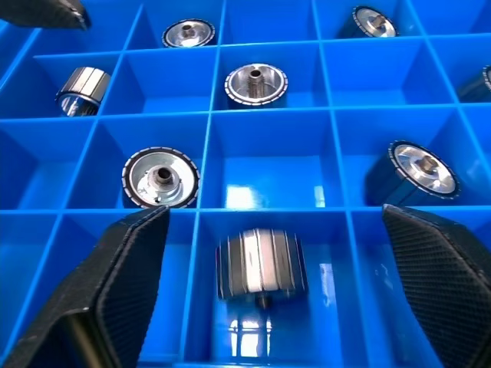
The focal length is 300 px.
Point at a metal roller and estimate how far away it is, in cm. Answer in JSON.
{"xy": [259, 264], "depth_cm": 10.8}
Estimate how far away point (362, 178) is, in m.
0.150
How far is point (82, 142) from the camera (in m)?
0.155
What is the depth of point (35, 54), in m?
0.169
